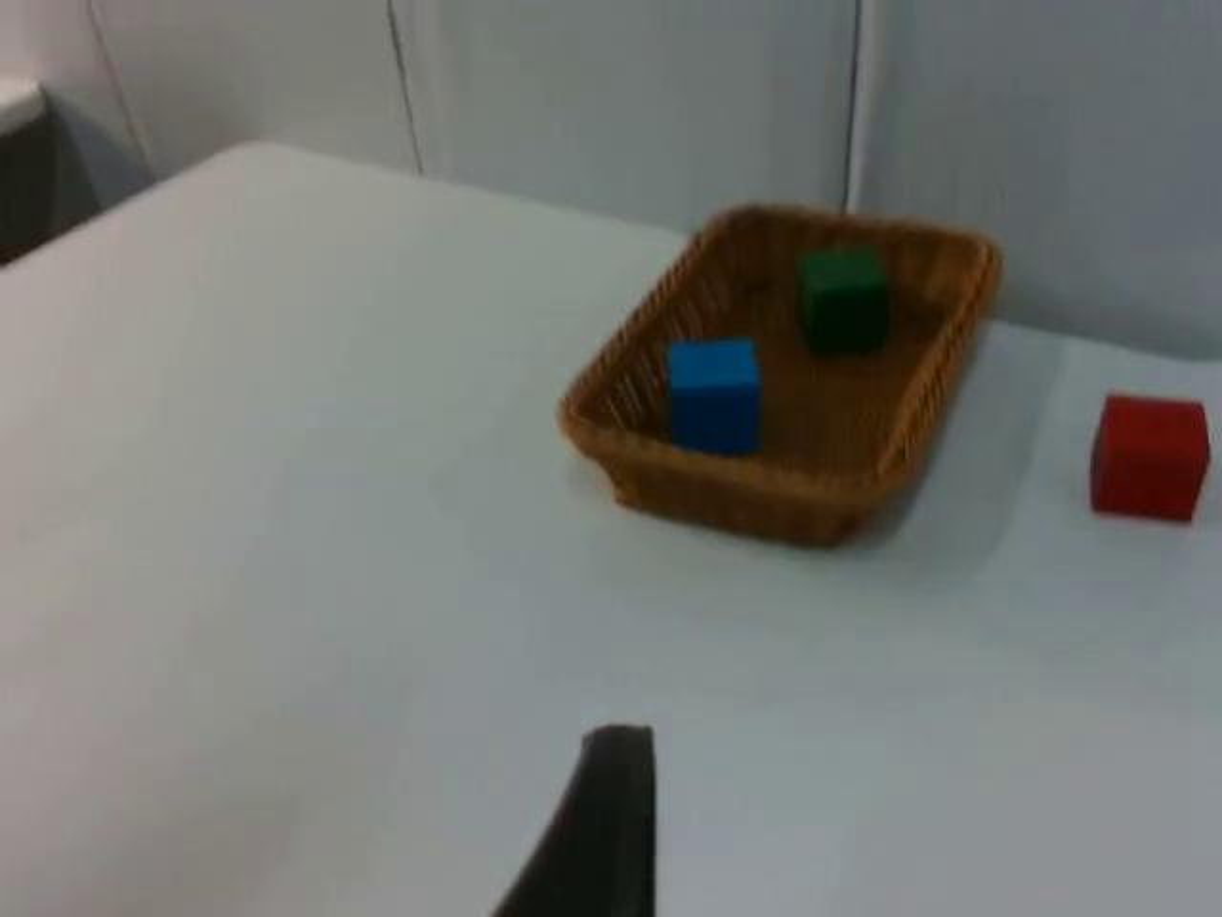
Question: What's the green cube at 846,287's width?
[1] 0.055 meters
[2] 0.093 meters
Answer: [1]

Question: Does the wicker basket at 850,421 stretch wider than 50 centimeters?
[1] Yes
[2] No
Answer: [2]

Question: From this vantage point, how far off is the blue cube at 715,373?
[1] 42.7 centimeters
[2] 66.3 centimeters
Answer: [2]

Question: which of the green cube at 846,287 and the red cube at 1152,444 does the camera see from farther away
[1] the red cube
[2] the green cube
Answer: [2]

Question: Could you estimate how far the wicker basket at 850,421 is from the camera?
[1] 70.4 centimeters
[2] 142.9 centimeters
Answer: [1]

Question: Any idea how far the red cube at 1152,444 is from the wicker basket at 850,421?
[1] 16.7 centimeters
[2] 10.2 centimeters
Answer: [1]

